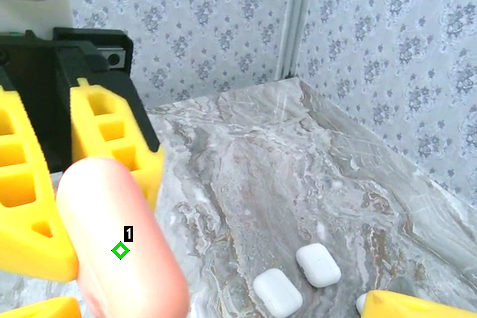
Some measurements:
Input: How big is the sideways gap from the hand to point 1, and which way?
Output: 2.5 centimetres to the left
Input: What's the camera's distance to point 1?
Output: about 7.8 centimetres
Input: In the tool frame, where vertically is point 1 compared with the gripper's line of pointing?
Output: 2.5 centimetres up
